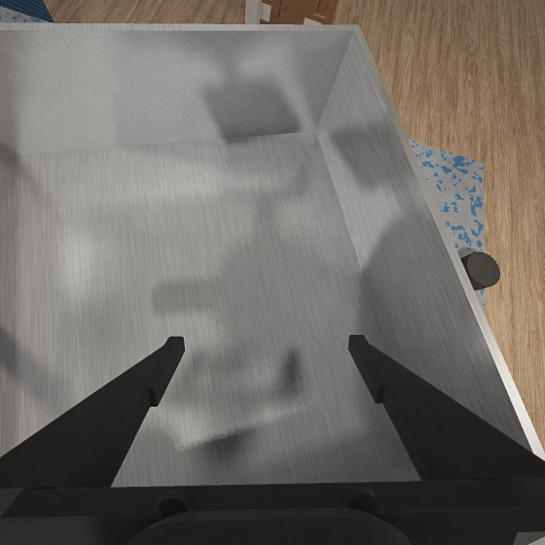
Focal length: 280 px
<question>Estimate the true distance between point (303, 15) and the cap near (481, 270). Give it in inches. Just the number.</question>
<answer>71.5</answer>
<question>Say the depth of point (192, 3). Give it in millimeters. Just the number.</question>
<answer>1563</answer>
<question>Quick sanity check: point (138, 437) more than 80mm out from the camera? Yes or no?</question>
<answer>yes</answer>
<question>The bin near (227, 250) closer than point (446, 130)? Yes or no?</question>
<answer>yes</answer>
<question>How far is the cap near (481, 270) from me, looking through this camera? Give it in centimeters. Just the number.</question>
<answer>20.5</answer>
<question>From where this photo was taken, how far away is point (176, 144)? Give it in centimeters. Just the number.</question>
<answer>21.0</answer>
